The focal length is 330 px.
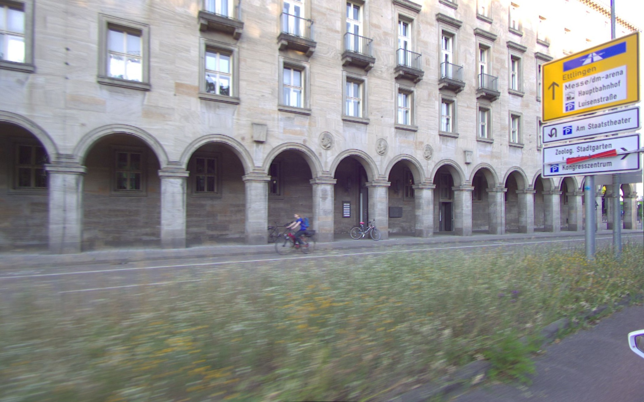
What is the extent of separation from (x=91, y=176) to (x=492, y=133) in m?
24.9

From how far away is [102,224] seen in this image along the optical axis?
15.6 metres

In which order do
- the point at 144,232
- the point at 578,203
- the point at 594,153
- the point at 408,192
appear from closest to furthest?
the point at 594,153
the point at 144,232
the point at 408,192
the point at 578,203

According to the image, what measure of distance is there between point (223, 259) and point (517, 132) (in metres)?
24.3

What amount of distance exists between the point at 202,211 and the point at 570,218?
101 feet

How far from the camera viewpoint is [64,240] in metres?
12.1

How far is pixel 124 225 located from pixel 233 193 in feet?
17.8

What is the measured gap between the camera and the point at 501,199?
24408mm

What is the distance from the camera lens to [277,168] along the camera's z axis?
20.0m

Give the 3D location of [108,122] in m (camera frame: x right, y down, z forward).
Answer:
(-8.35, -3.01, 12.77)

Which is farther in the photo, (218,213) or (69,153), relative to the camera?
(218,213)

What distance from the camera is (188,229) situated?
17.3 m

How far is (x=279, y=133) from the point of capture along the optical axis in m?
16.1

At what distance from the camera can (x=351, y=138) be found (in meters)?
18.1

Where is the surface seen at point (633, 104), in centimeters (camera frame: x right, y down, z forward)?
(673, -208, 719)

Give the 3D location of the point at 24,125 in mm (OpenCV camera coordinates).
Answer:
(-10515, -2646, 11593)

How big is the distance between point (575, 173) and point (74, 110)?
17169mm

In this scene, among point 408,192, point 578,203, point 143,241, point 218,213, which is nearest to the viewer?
point 143,241

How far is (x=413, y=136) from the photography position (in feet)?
66.6

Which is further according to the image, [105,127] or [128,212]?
[128,212]

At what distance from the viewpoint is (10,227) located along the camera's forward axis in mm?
13984

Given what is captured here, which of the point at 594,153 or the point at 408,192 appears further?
the point at 408,192

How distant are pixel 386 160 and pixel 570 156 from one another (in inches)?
455
